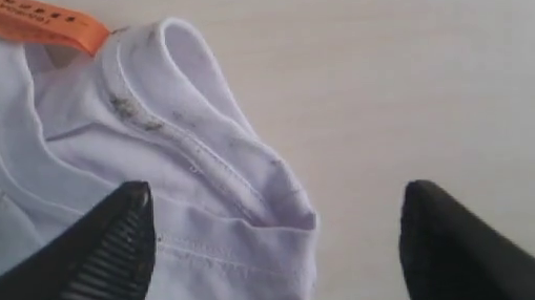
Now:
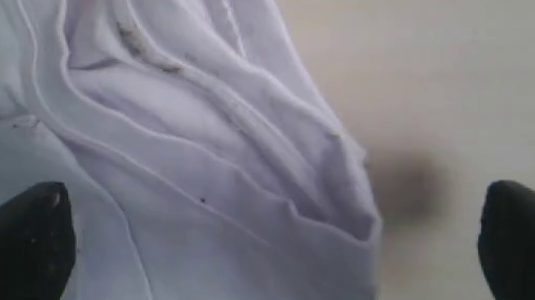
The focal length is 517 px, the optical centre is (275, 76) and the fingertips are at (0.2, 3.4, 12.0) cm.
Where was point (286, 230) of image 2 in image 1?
[241, 241]
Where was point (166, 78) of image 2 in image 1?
[140, 136]
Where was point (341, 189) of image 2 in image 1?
[287, 198]
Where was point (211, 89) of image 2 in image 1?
[181, 140]
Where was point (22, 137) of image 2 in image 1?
out of view
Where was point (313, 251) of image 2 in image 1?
[268, 251]
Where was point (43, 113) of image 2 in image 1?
[8, 186]
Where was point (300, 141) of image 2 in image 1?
[248, 171]
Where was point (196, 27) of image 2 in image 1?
[189, 91]
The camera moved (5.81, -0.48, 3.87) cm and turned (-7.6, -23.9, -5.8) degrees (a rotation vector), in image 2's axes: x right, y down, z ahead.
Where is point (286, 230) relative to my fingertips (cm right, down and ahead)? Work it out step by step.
Match in image 1: (241, 241)
Lens distortion: small
Corrected for the turn = (241, 241) rotated by (7.6, 23.9, 5.8) degrees = (448, 181)
Parallax in x = 448 - 286 = 162 px
Pixels from centre = 448 - 275 = 173 px
Depth = (focal length * move right - pixels from centre * move ahead) / parallax = (517 * 5.81 - 173 * 3.87) / 162 = (3003.77 - 669.51) / 162 = 2334.26 / 162 = 14.4 cm
Right of the camera = (x - centre x) * depth / focal length = (286 - 275) * 14.4 / 517 = 0.3 cm
Down from the camera = (y - centre y) * depth / focal length = (230 - 76) * 14.4 / 517 = 4.3 cm
Offset = (right, down, depth) - fingertips = (0.3, 4.3, 14.4) - (0.2, 3.4, 12.0) = (0.1, 0.9, 2.4) cm
Between the fingers? no
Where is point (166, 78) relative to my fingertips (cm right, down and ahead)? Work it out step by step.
Match in image 1: (140, 136)
Lens distortion: small
Corrected for the turn = (140, 136) rotated by (7.6, 23.9, 5.8) degrees = (358, 63)
Parallax in x = 358 - 166 = 192 px
Pixels from centre = 358 - 275 = 83 px
Depth = (focal length * move right - pixels from centre * move ahead) / parallax = (517 * 5.81 - 83 * 3.87) / 192 = (3003.77 - 321.21) / 192 = 2682.56 / 192 = 14.0 cm
Right of the camera = (x - centre x) * depth / focal length = (166 - 275) * 14.0 / 517 = -3.0 cm
Down from the camera = (y - centre y) * depth / focal length = (78 - 76) * 14.0 / 517 = 0.1 cm
Offset = (right, down, depth) - fingertips = (-3.0, 0.1, 14.0) - (0.2, 3.4, 12.0) = (-3.2, -3.3, 2.0) cm
Between the fingers? no
